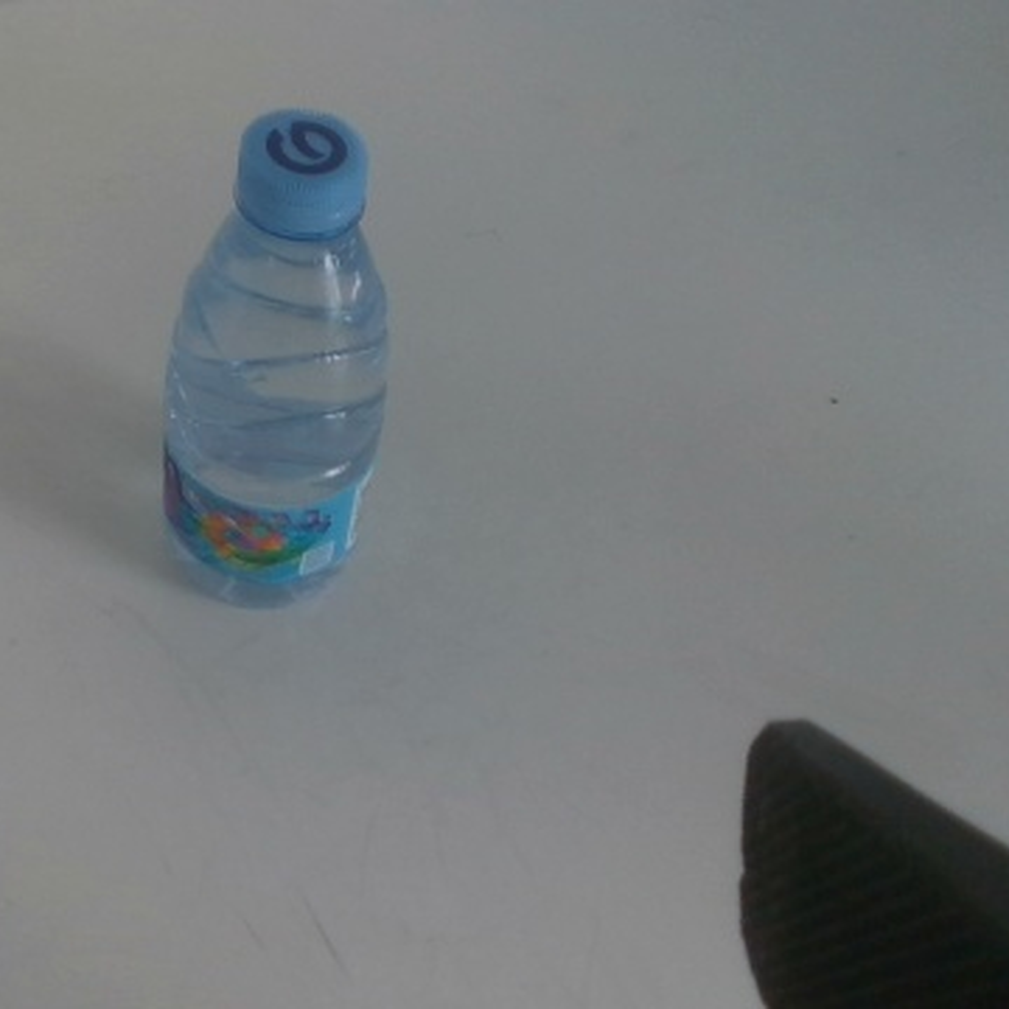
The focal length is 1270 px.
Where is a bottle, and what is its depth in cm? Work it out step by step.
Position in the image: (276, 360)
Edges: (172, 357), (385, 357)
Span in the image = 385 - 172 = 213 px
Real span: about 5.9 cm
Distance from the camera = focal length * real span / span in the image = 1270 * 5.9 / 213 = 35.2 cm
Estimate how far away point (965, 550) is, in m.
0.46
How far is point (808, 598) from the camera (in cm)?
43.4
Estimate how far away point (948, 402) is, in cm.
50.4
